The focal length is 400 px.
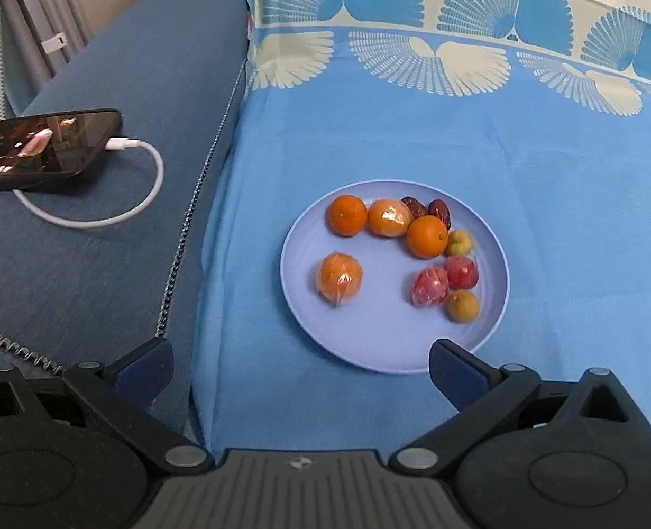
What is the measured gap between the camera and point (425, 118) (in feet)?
1.610

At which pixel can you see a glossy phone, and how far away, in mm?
[33, 148], 218 mm

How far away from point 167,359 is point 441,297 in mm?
242

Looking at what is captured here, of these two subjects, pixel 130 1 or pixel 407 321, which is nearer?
pixel 407 321

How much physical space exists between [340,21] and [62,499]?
68.0 centimetres

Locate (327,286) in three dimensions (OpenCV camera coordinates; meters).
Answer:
(0.002, 0.018, 0.323)

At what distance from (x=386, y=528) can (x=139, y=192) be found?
0.255 meters

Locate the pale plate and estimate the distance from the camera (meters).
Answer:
(369, 343), 0.316 meters

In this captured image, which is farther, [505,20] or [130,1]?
[130,1]

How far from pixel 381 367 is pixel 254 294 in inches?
5.00

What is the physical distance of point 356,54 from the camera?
57.5 centimetres

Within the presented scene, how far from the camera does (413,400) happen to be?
0.953 feet

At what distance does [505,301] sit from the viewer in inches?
12.18

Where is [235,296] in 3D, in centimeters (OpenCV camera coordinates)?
(-7.9, 2.8, 33.8)

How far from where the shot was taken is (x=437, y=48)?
1.887 feet

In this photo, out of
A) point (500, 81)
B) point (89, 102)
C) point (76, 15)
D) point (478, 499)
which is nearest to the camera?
point (478, 499)

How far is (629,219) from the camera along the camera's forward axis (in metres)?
0.380

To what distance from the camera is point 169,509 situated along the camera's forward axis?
0.046 meters

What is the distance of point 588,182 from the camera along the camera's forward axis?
0.417 metres
